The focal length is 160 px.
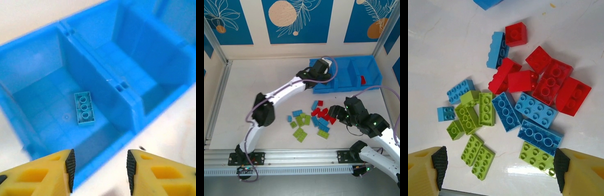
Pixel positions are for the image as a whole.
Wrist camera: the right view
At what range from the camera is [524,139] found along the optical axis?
25.7cm

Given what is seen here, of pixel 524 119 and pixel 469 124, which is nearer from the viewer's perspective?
pixel 524 119

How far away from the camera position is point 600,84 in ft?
0.748

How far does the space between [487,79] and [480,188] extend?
22.9 centimetres

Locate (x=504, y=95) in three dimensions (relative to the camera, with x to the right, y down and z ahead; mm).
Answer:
(-3, -5, 287)

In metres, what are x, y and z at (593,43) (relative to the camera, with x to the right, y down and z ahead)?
(0.125, -0.077, 0.232)

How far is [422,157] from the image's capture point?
0.240 ft

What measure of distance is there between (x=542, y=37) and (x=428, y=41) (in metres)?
0.313

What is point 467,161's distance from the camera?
0.333m

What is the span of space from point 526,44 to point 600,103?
0.493 feet

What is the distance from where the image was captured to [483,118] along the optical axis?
313mm

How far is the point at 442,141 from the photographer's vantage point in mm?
390

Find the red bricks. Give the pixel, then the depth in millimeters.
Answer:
(548,77), 246 millimeters

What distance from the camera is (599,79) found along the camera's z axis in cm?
22.9

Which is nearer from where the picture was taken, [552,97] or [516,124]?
[552,97]

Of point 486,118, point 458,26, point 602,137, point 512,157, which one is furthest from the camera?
point 458,26

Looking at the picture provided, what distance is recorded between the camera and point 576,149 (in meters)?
0.243
